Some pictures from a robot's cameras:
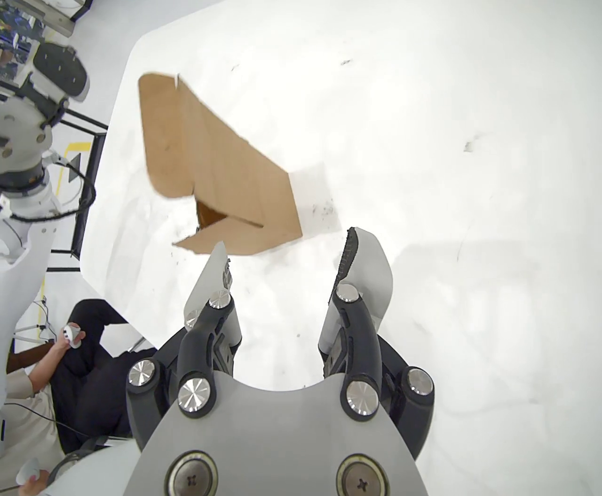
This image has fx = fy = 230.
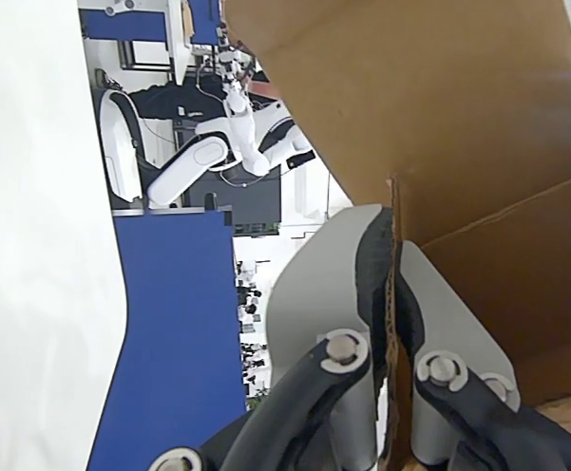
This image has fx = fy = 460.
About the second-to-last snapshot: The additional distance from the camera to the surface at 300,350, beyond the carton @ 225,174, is 9 cm.
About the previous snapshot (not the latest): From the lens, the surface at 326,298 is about 24 cm away.
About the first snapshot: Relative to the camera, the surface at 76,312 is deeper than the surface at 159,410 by 88 cm.
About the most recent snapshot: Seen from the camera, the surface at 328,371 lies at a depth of 9 cm.
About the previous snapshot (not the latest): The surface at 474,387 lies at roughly 17 cm from the camera.
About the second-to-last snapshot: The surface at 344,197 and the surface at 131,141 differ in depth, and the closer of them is the surface at 344,197.
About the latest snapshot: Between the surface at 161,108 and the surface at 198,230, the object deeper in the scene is the surface at 161,108.
